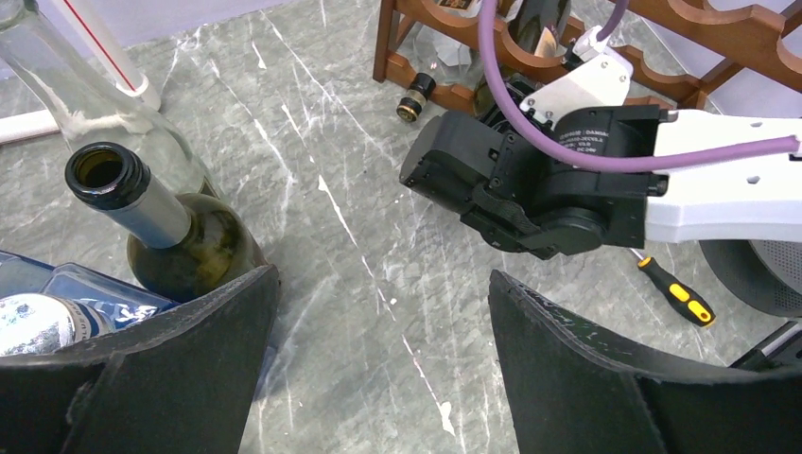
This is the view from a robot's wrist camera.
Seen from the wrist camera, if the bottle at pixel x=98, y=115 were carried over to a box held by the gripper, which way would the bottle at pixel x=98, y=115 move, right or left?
right
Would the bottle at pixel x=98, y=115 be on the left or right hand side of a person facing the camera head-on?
right
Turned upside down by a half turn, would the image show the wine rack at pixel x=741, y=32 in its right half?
no
